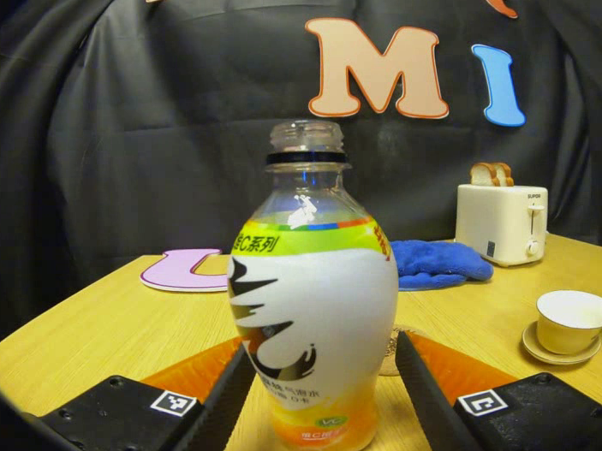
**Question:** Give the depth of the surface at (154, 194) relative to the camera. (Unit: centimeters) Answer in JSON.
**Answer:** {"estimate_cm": 59.7}

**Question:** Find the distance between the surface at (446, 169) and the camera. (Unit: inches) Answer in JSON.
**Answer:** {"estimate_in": 24.3}

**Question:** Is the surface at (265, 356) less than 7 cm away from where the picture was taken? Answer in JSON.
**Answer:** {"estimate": false}

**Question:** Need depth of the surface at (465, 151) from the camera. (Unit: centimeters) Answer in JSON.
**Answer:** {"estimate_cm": 60.6}

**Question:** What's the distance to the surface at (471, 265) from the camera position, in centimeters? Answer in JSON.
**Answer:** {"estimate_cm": 37.0}

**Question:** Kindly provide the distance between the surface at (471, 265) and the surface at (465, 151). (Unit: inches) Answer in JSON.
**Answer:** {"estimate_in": 16.3}

